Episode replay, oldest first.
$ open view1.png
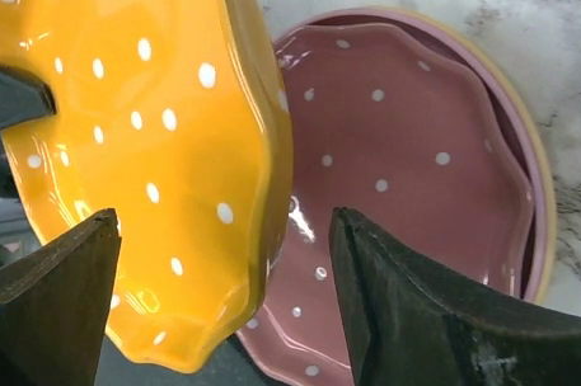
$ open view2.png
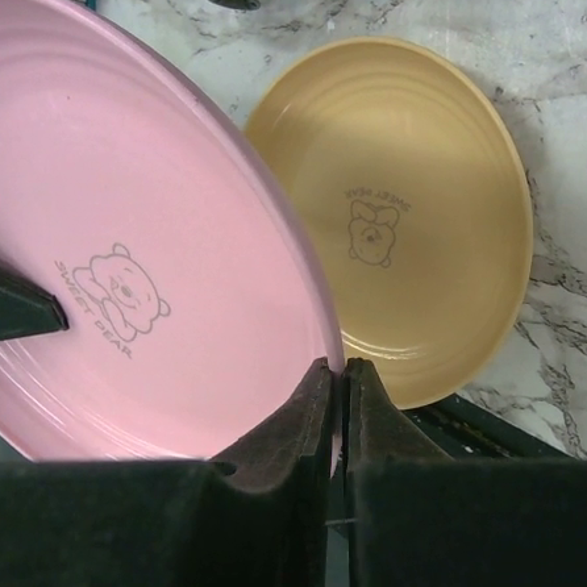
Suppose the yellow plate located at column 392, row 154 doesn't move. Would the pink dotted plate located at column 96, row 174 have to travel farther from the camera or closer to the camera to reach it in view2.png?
farther
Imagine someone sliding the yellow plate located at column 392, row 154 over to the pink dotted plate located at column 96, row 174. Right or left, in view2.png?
left
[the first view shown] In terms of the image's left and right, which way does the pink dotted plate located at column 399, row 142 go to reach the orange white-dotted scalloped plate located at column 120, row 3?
left
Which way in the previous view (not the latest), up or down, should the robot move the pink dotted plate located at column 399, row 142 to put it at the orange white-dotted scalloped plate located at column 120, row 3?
up
